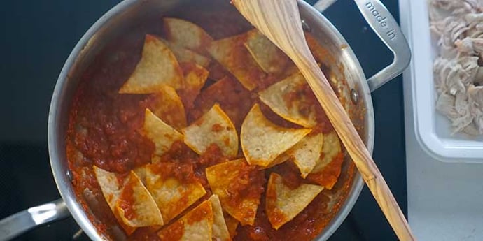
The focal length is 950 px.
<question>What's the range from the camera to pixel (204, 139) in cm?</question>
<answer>86.5cm.</answer>
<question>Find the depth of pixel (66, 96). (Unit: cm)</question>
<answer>82.3cm.</answer>
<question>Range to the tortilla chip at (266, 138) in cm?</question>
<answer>85.8cm.</answer>
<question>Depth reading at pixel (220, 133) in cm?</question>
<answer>86.5cm.</answer>
